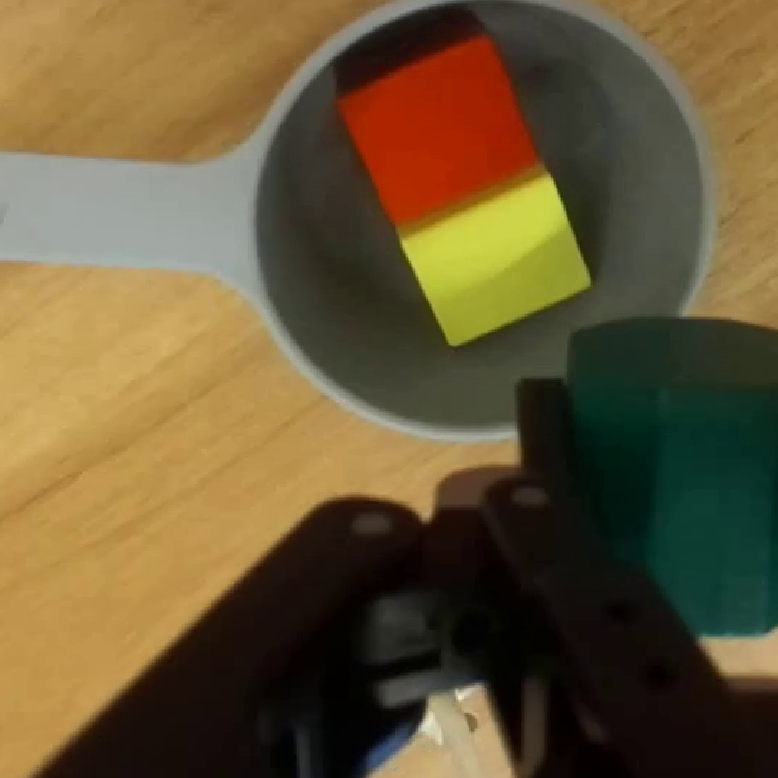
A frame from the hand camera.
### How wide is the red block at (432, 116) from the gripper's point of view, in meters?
To grasp the red block at (432, 116), the gripper must open about 0.032 meters.

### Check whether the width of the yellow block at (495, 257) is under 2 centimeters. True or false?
False.

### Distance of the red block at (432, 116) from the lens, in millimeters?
The red block at (432, 116) appears at a camera distance of 200 millimeters.

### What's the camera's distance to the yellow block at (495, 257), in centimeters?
The z-distance from the camera to the yellow block at (495, 257) is 21.9 centimeters.

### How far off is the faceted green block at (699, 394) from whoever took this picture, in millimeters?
Looking through the camera, the faceted green block at (699, 394) is about 143 millimeters away.

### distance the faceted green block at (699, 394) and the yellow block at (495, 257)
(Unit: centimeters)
The estimated distance from the yellow block at (495, 257) to the faceted green block at (699, 394) is 8.4 centimeters.

